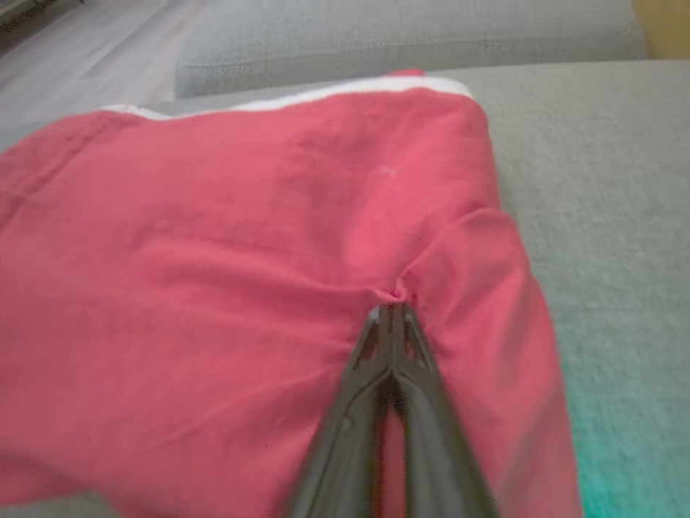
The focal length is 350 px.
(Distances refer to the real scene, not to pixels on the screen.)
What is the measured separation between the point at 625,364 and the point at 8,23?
10.780 ft

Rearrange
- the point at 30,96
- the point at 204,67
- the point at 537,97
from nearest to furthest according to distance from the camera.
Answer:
the point at 537,97 → the point at 204,67 → the point at 30,96

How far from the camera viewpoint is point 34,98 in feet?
4.708

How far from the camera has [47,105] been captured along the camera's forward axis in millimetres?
1363

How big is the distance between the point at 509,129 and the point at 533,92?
4.9 cm

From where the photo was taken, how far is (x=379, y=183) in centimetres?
12.8

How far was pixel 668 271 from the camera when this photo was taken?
0.341 ft

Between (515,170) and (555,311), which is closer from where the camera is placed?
(555,311)

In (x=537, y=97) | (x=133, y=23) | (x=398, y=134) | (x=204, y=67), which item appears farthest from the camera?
(x=133, y=23)

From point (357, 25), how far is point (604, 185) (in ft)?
1.124

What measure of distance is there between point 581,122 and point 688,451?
153 mm

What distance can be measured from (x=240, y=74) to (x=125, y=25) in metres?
1.915

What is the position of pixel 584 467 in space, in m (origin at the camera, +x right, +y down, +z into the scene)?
(0.058, 0.051, 0.076)

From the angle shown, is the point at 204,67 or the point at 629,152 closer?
the point at 629,152

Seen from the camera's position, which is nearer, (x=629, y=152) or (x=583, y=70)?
(x=629, y=152)

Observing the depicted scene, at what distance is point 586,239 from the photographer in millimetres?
118

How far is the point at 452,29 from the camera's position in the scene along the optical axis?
1.180ft

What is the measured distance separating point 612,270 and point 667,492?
66mm

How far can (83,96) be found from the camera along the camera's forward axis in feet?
4.427

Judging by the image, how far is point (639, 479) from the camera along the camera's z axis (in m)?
0.071

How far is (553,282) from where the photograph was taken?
10.8 cm

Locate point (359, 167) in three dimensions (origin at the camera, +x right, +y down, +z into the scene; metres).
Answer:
(0.006, -0.033, 0.132)

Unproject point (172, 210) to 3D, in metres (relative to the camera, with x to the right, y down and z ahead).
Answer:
(-0.058, -0.016, 0.130)
